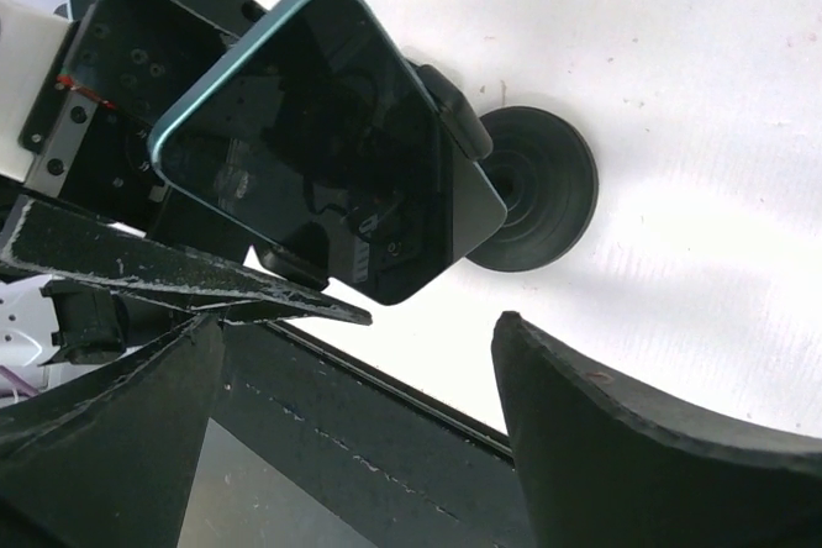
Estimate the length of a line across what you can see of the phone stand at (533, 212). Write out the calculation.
Actual span ≈ 10.7 cm
Endpoints: (528, 269), (543, 110)
Apparent span = √((543 - 528)² + (269 - 110)²) = 160 px
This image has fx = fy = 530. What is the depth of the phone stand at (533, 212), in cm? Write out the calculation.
Distance = focal length · actual span / apparent span = 530 · 10.7 / 160 = 35.4 cm
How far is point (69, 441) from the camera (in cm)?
7.2
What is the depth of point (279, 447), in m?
0.521
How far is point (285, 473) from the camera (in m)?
0.517
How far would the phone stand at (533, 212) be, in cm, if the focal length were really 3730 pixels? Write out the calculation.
Distance = focal length · actual span / apparent span = 3730 · 10.7 / 160 = 249.4 cm
